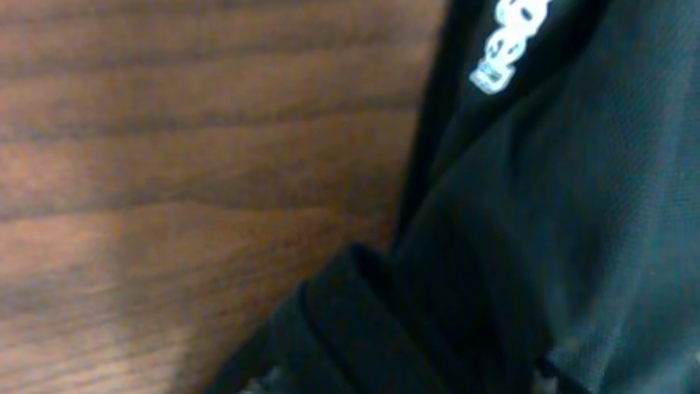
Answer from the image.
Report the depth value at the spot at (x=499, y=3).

104 mm

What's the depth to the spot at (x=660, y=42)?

99 mm

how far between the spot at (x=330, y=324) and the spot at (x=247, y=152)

41 mm

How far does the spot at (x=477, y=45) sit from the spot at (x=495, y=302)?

53 mm

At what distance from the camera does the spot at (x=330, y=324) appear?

103 mm

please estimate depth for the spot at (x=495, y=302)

100 mm

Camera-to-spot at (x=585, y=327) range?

95 mm

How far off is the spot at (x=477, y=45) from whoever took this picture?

106 mm

